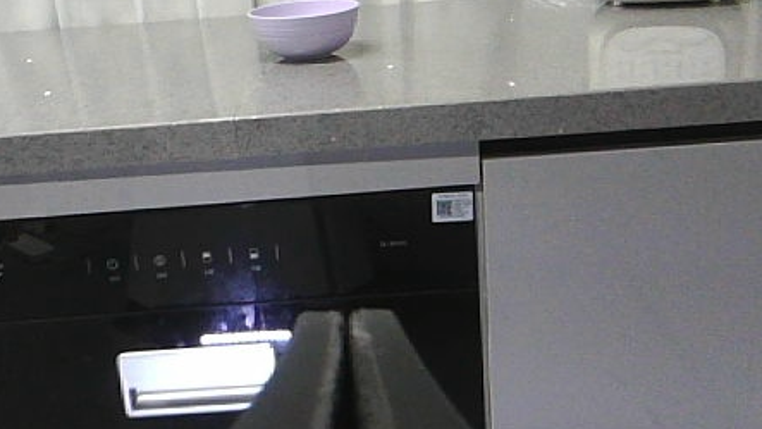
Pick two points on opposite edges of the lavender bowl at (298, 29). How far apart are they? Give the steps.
Real size ≈ 11.3 cm
Edge pixels: (255, 29), (353, 29)
Size in pixels = 353 − 255 = 98 px
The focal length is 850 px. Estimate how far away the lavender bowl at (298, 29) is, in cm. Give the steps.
Distance = focal length × real size / size in pixels = 850 × 11.3 / 98 = 98.0 cm
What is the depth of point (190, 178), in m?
0.817
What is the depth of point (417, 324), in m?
0.866
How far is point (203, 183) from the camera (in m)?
0.818
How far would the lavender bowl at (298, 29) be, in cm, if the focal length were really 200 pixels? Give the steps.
Distance = focal length × real size / size in pixels = 200 × 11.3 / 98 = 23.1 cm
